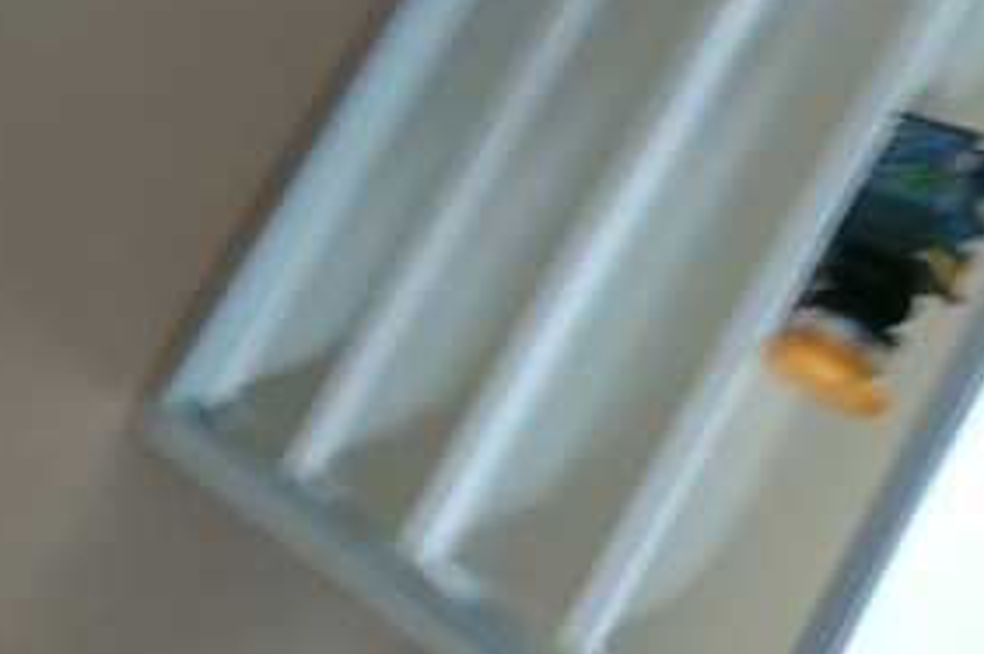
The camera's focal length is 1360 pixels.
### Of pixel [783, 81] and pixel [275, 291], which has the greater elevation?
pixel [783, 81]

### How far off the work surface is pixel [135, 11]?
0.0 cm

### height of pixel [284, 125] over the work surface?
0.0 cm

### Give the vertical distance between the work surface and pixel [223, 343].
1.6 cm

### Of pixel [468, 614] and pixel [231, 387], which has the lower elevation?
pixel [231, 387]

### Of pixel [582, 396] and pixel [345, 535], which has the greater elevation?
pixel [582, 396]

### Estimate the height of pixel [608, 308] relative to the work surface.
15.8 cm

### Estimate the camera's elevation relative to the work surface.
43.4 cm

